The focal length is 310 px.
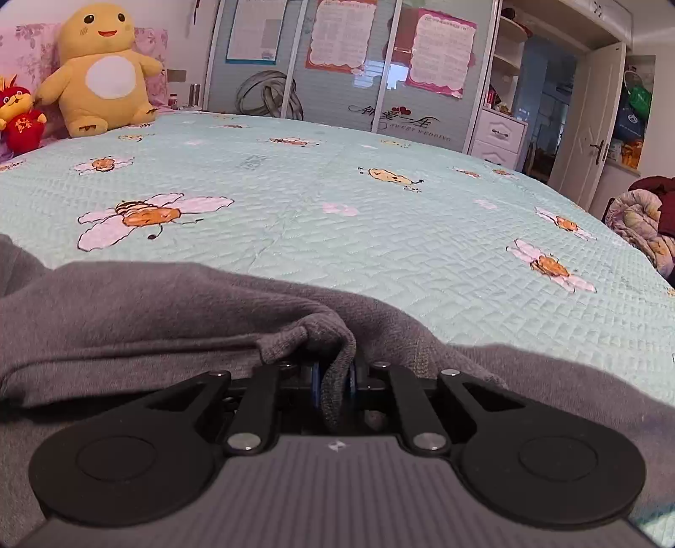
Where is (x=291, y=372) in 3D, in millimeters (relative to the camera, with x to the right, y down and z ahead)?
(-15, 31, 98)

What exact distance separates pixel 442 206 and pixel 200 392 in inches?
19.31

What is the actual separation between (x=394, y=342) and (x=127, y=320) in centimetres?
12.4

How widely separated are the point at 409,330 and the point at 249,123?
1110 millimetres

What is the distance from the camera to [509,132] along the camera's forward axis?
1.84m

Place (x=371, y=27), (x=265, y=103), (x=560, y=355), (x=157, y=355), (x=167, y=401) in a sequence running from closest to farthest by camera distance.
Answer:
1. (x=167, y=401)
2. (x=157, y=355)
3. (x=560, y=355)
4. (x=371, y=27)
5. (x=265, y=103)

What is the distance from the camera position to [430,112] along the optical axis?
189.8 cm

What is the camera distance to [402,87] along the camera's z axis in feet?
6.05

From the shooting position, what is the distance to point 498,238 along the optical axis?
416 millimetres

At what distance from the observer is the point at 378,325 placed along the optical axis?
14.8 cm

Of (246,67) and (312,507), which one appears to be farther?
(246,67)

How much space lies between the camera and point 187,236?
0.899 feet

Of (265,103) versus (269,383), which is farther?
(265,103)

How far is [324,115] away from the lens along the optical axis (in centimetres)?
203.6

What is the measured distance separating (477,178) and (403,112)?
1398 mm

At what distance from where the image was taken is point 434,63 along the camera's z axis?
1.71 meters

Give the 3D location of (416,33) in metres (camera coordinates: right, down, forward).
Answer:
(0.528, -1.642, 1.617)

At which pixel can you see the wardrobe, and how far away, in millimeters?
(330, 95), 1955 millimeters
